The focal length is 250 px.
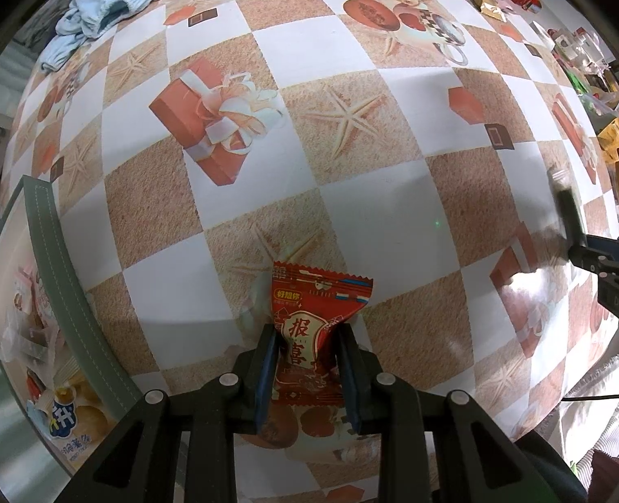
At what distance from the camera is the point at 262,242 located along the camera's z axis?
0.113 metres

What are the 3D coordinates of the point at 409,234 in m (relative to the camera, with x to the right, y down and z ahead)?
(0.047, -0.008, 0.113)

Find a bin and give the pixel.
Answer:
(60, 285)

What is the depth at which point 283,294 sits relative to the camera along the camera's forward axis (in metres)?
0.104

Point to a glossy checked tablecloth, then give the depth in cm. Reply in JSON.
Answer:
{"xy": [247, 309], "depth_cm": 11.3}

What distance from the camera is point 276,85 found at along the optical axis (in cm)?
11.4

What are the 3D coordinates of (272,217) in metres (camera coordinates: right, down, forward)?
(-0.017, -0.016, 0.113)

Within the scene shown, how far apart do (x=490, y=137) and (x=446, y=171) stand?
4.8cm

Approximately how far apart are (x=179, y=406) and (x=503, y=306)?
16.6 cm

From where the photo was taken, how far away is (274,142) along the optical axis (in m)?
0.113

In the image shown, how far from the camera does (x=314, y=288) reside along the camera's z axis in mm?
104

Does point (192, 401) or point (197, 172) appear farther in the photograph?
point (197, 172)

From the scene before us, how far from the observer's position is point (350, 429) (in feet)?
0.368

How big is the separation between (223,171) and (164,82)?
8.7 centimetres

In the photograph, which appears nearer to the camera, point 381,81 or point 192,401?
point 192,401

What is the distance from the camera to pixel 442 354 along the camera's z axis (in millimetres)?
112

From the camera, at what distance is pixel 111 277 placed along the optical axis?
113 millimetres

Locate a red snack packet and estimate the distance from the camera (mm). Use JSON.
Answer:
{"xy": [312, 300], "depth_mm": 103}

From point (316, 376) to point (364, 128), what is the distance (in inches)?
4.71
